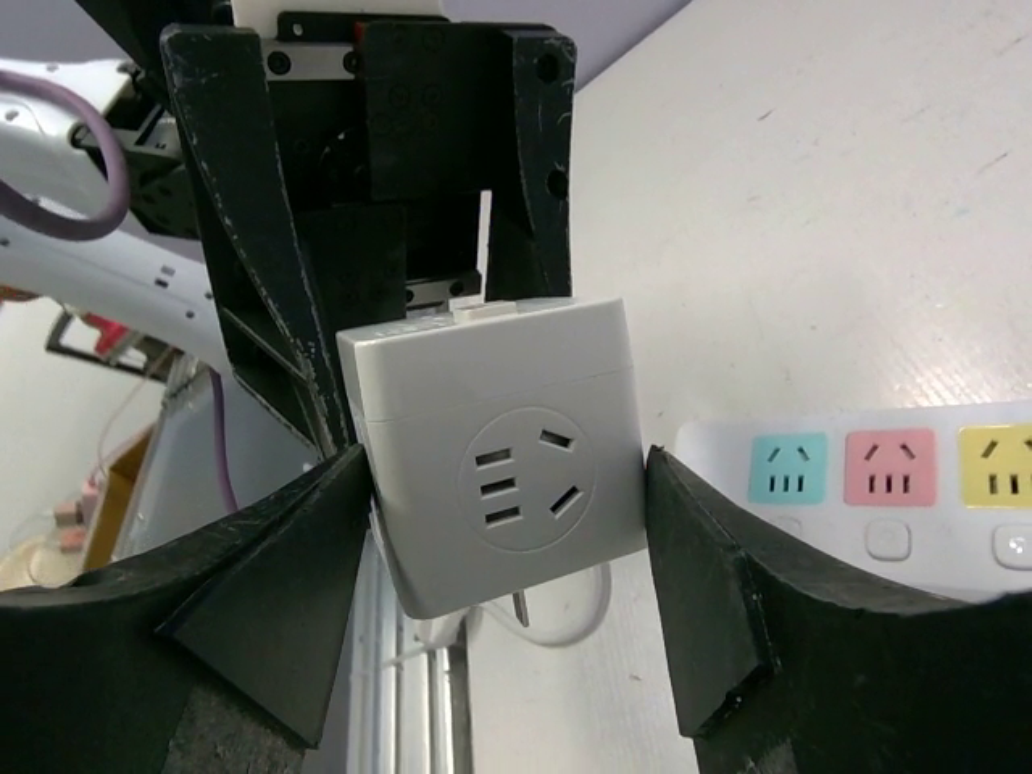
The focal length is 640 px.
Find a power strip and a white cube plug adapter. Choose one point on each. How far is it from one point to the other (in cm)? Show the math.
Power strip: pixel (915, 495), depth ≈ 25.1 cm
White cube plug adapter: pixel (495, 410), depth ≈ 12.9 cm
Gap across the image ≈ 16.5 cm
Depth gap = 25.1 − 12.9 = 12.2 cm
Distance = √(gap across the image² + depth gap²) = √(16.5² + 12.2²) = 20.5 cm
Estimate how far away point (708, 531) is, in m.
0.094
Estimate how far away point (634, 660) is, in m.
0.322
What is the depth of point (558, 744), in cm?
32.5
